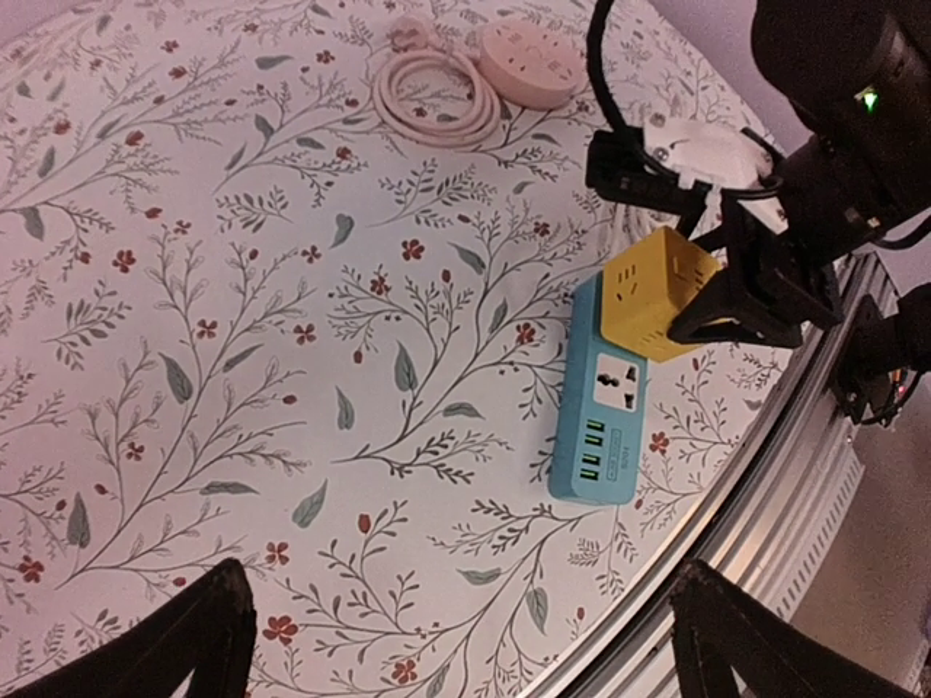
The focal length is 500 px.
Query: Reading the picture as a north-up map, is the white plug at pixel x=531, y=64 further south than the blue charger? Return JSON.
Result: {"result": "no"}
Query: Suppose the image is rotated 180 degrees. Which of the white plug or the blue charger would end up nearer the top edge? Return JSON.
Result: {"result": "the blue charger"}
